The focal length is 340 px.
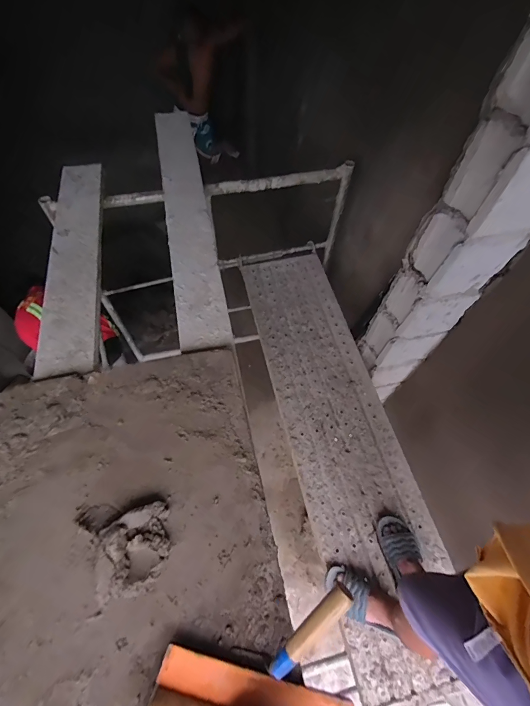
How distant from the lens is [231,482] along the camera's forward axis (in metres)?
0.75

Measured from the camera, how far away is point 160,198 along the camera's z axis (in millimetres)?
1381

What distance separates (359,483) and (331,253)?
3.697ft

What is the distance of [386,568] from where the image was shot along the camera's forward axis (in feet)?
3.54

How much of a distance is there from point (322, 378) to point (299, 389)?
4.41 inches

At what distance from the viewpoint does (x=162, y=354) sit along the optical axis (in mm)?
2438

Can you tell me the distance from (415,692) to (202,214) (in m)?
1.60

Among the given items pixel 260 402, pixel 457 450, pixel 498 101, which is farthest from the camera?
pixel 260 402

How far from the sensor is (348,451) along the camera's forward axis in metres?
1.27

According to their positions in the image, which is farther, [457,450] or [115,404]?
[457,450]

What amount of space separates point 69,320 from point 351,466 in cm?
104.4

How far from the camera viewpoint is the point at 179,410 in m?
0.83

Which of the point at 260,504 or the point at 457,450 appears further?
the point at 457,450

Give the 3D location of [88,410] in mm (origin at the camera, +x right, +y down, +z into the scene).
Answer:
(-429, 139, 826)

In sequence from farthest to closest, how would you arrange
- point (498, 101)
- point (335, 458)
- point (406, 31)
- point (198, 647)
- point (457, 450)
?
point (457, 450) → point (335, 458) → point (406, 31) → point (498, 101) → point (198, 647)

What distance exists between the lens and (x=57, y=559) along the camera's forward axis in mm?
667

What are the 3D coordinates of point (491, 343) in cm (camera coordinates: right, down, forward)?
(84.5, -3.6, 127.0)

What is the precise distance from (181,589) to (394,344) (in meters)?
1.00

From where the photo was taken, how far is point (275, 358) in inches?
59.81

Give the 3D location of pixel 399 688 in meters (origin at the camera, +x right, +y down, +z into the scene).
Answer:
(0.372, 0.930, 0.943)

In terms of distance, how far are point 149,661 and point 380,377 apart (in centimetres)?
119.1

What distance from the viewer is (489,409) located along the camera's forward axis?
1.35 m

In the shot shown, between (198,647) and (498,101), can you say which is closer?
(198,647)
